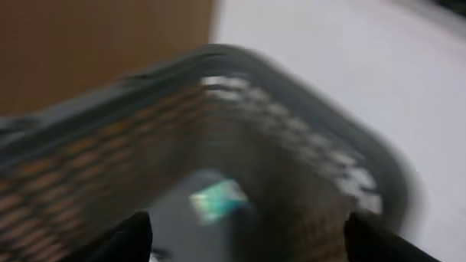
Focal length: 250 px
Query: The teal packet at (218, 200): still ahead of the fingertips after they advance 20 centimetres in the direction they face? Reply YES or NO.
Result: YES.
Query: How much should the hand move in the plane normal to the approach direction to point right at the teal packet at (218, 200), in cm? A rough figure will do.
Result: To center the teal packet at (218, 200) on the tool axis, the gripper moves 5 centimetres left and 23 centimetres down.
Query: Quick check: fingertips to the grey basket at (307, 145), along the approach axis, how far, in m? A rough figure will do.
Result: 0.23 metres in the pointing direction.
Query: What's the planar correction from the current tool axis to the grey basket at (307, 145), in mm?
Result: To line the gripper up with the grey basket at (307, 145) in its own frame, it should move 84 millimetres right and 88 millimetres down.
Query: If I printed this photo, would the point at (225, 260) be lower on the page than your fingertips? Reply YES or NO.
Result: YES.
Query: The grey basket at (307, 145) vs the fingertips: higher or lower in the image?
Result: In the image, the grey basket at (307, 145) appears higher than the fingertips.
